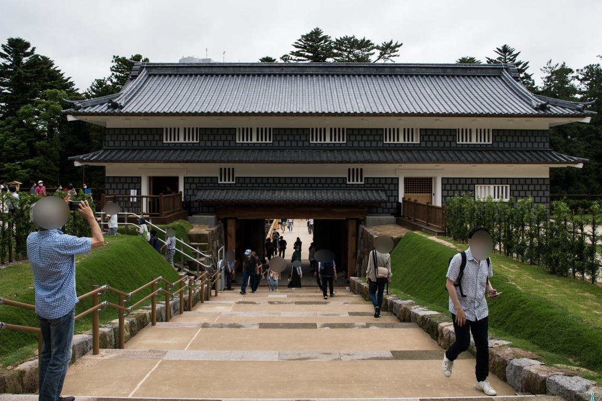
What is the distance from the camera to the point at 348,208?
903 inches

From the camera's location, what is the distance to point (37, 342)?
6.47 m

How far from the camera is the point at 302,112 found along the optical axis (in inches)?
910

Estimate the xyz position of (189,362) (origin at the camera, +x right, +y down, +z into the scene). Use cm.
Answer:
(-140, 203, 613)

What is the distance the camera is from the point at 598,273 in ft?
30.1

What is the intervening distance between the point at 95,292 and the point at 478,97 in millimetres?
23475

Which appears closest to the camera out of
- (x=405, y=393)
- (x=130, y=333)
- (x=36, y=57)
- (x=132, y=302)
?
(x=405, y=393)

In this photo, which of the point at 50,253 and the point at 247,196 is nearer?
the point at 50,253

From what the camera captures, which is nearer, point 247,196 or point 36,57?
point 247,196

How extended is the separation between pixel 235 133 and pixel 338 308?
14108 mm

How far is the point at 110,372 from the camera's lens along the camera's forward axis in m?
5.64

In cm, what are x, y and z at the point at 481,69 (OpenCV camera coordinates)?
(1060, -767, 2833)

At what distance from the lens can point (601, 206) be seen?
9.16 m

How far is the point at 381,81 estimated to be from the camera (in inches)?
1087

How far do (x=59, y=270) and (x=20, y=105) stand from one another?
4462cm

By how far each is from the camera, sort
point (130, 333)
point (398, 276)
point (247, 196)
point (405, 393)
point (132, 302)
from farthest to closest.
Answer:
point (247, 196) → point (398, 276) → point (132, 302) → point (130, 333) → point (405, 393)

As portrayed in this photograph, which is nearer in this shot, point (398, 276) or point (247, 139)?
point (398, 276)

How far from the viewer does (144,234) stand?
619 inches

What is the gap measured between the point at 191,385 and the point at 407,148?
2036cm

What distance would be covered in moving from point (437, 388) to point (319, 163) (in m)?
18.1

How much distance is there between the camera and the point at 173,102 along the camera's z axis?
970 inches

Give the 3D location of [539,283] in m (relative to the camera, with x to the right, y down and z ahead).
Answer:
(4.46, 1.56, 9.07)

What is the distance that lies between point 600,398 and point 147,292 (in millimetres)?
9340
